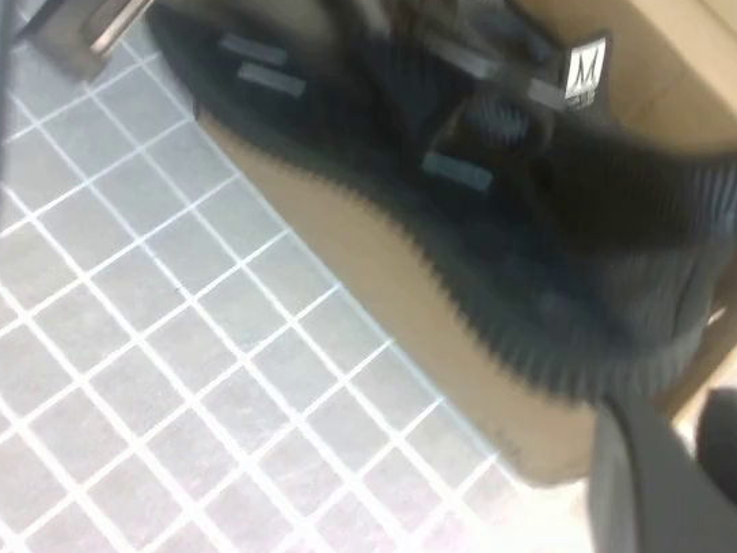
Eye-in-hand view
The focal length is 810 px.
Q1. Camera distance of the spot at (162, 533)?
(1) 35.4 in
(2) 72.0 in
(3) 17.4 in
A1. (3)

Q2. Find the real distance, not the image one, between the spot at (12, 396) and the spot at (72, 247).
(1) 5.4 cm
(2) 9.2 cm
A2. (2)

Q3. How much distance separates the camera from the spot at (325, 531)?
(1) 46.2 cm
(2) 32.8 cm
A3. (1)

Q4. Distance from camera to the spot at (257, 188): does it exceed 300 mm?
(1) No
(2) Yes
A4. (2)

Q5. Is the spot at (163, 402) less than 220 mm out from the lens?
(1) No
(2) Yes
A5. (1)

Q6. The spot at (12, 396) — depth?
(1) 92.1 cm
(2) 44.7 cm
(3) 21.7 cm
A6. (2)

